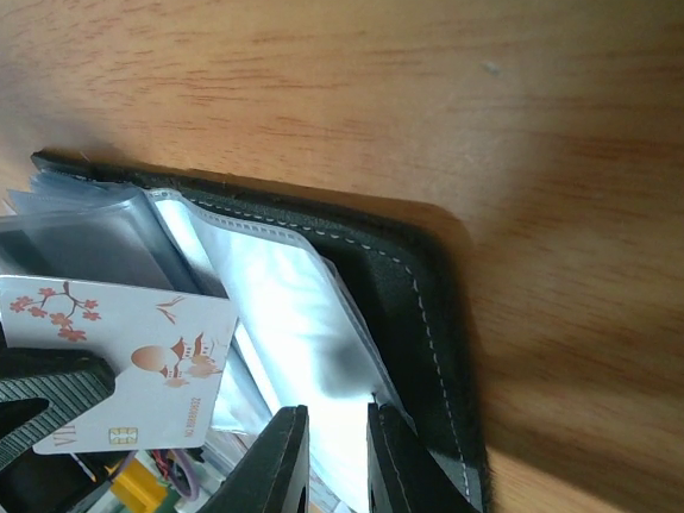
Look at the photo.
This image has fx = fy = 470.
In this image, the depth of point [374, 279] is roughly 2.7 in.
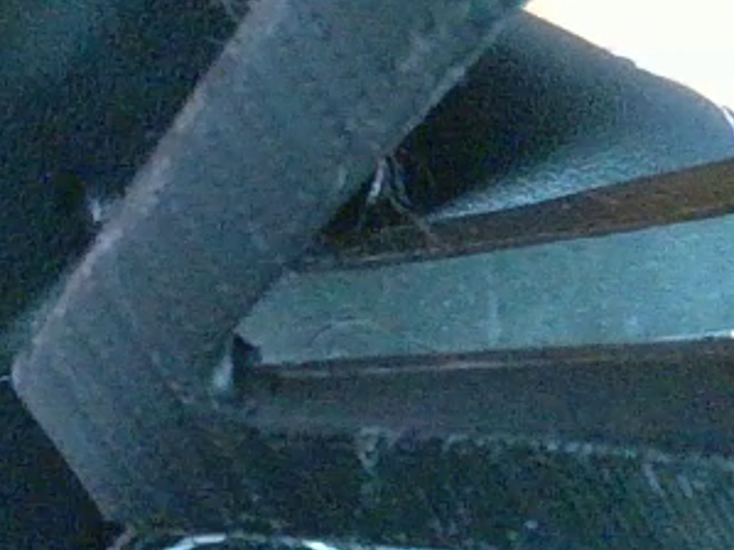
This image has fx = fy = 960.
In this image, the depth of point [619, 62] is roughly 4.8 in.
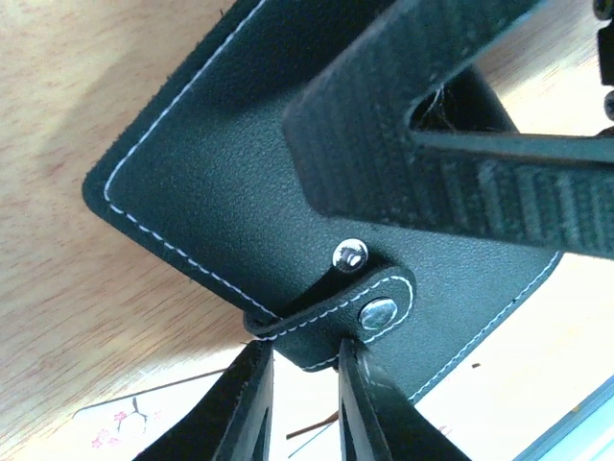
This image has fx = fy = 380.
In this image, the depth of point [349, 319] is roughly 3.4 in.
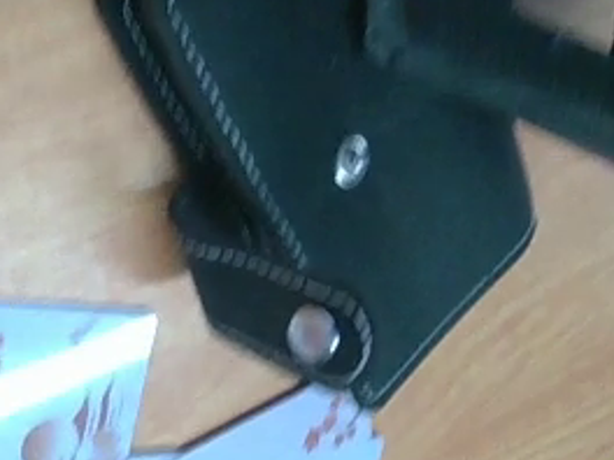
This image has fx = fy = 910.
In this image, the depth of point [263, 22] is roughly 6.4 in.
